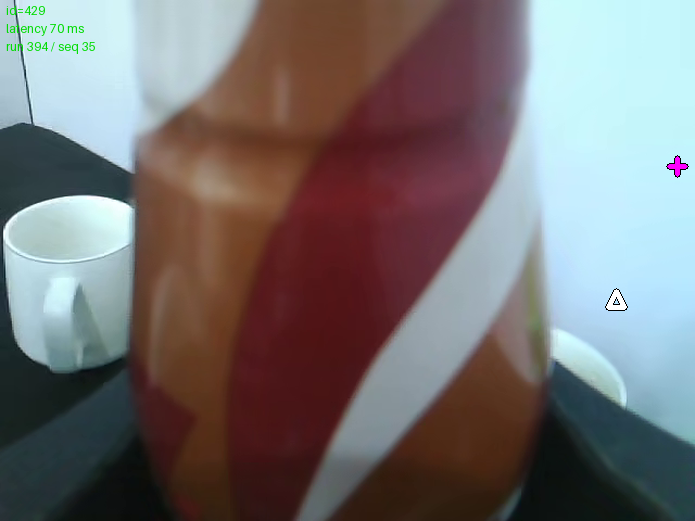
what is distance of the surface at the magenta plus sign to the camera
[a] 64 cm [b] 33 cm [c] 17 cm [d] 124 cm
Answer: b
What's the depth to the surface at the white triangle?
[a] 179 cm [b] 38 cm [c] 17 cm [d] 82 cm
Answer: b
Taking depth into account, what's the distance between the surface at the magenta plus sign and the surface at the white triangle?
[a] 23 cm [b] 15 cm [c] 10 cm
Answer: c
